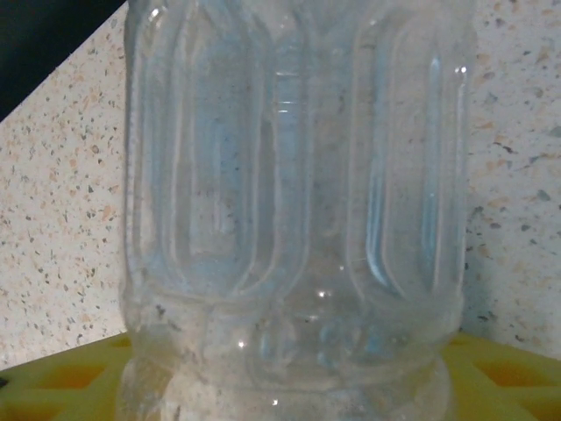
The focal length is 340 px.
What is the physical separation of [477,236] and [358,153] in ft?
0.128

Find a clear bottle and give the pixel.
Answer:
(297, 202)

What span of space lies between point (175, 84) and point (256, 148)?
1.67 inches

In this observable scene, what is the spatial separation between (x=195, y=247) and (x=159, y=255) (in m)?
0.017

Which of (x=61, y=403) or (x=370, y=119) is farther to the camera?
(x=370, y=119)

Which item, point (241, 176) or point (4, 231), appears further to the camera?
point (4, 231)

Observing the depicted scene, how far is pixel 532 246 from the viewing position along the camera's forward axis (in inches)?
3.33

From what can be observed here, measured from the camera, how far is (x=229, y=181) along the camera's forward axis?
4.48 inches

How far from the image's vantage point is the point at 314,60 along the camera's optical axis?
10.6 cm

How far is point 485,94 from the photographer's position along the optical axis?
9.0 cm

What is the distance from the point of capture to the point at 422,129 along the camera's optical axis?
96 millimetres

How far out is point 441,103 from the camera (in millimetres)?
94

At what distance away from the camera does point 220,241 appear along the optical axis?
0.114m

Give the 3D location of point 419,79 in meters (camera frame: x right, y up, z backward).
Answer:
(0.039, 0.038, -0.097)

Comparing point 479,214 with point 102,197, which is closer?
point 479,214

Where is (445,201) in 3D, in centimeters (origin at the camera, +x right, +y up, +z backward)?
(4.5, 0.3, -9.3)

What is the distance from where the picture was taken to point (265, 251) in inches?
4.24

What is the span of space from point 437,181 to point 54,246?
15.8 cm
